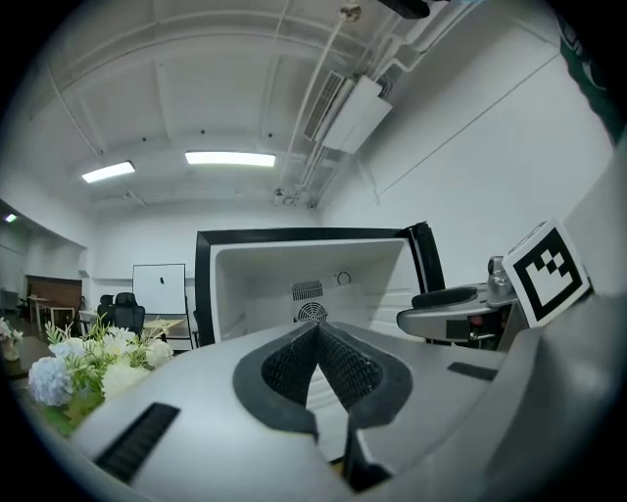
How much is the distance from pixel x=217, y=186 to pixel x=363, y=133? Measure in m. Leave out the unit.
=> 2.72
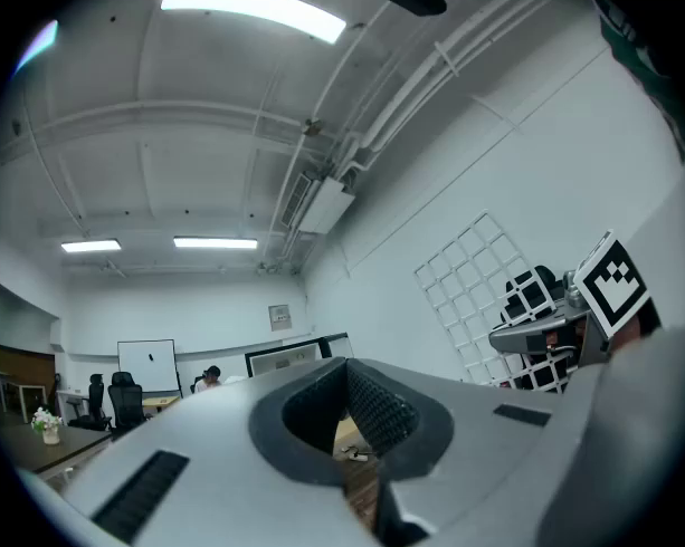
How much is the distance from pixel x=417, y=355 to pixel x=278, y=175? Measure in m. Leave out the unit.
=> 2.97
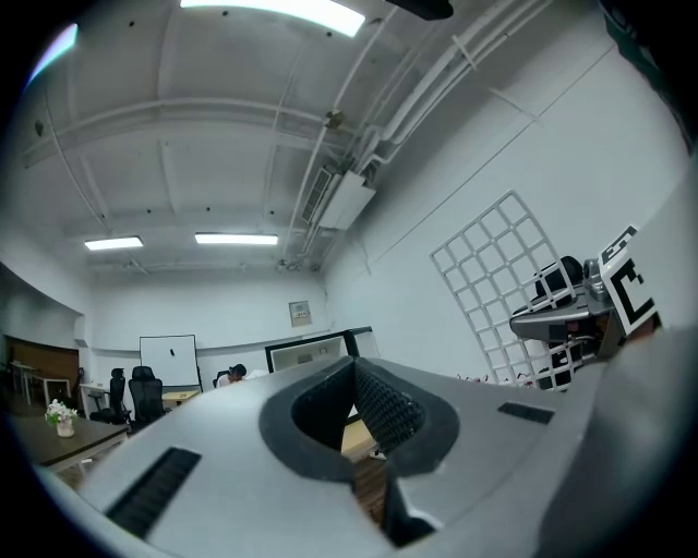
How much is the distance from pixel x=336, y=284 to pixel x=279, y=269? Measure in m. Leave out the unit.
=> 1.34
